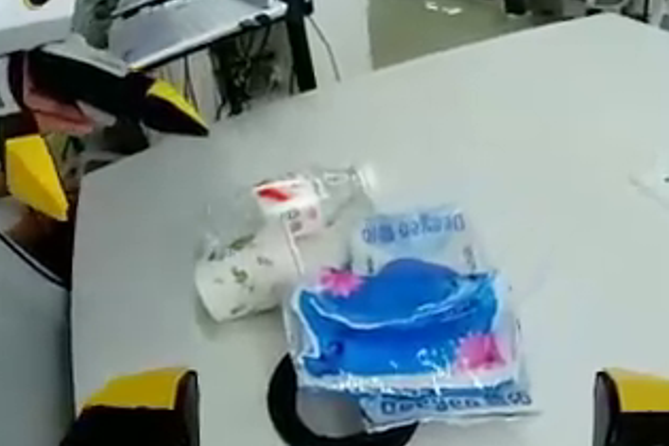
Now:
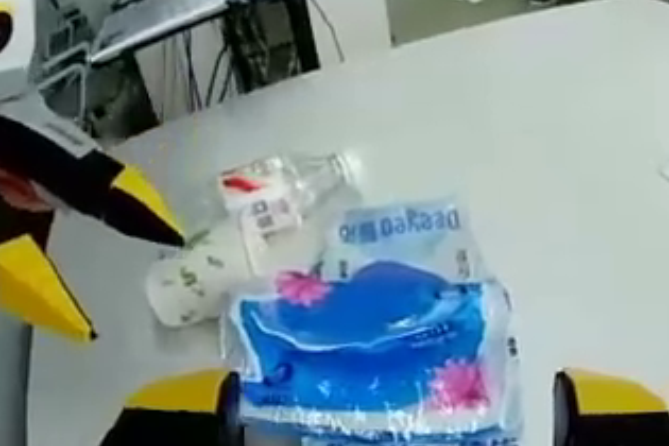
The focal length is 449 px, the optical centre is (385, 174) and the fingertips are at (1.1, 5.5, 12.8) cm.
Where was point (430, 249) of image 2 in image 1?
[440, 247]
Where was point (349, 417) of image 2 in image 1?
[395, 379]
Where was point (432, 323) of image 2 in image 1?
[455, 303]
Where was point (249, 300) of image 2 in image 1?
[307, 290]
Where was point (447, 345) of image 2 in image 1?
[468, 319]
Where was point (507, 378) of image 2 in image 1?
[517, 346]
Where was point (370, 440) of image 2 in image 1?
[415, 396]
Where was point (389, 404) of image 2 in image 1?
[430, 366]
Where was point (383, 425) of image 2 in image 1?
[425, 384]
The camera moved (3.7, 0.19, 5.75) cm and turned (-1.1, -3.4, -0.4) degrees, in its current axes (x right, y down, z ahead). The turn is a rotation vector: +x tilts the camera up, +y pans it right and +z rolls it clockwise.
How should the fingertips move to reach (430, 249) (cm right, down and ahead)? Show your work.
Same point in image 1: (440, 247)
Lens distortion: small
With the camera's turn undone = (440, 247) rotated by (1.1, 3.4, 0.4) degrees = (467, 239)
Shift in x = 467 - 430 = 37 px
Pixels from centre = 467 - 385 = 82 px
Depth = (focal length * move right - pixels from centre * move ahead) / shift = (449 * 3.7 - 82 * 5.75) / 37 = (1661.3 - 471.5) / 37 = 1189.8 / 37 = 32.2 cm
Right of the camera = (x - centre x) * depth / focal length = (430 - 385) * 32.2 / 449 = 3.2 cm
Down from the camera = (y - centre y) * depth / focal length = (249 - 174) * 32.2 / 449 = 5.4 cm
From the fingertips = (right, down, depth) - fingertips = (3.2, 5.4, 32.2) - (1.1, 5.5, 12.8) = (2.1, -0.1, 19.4) cm
Between the fingers? no
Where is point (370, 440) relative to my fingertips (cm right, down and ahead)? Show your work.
Same point in image 1: (415, 396)
Lens distortion: too large to triangulate
Depth by eye ~ 17.6 cm
Right of the camera ~ -0.7 cm
Down from the camera ~ 12.0 cm
From the fingertips = (right, down, depth) - fingertips = (-0.7, 12.0, 17.6) - (1.1, 5.5, 12.8) = (-1.8, 6.5, 4.8) cm
Between the fingers? no
